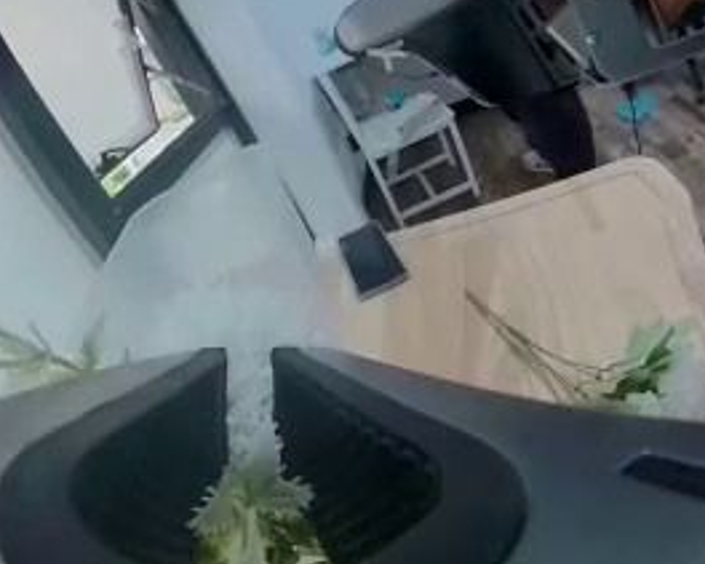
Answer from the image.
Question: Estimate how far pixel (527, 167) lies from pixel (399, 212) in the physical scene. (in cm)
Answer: 64.7 centimeters

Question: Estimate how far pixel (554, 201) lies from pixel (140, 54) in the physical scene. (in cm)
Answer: 151.4 centimeters

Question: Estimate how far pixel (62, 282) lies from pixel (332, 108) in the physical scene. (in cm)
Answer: 152.8 centimeters

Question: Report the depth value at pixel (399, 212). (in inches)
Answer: 76.4 inches

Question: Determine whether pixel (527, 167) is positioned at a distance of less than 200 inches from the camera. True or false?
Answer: True

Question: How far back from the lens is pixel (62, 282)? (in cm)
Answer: 80.0 centimeters

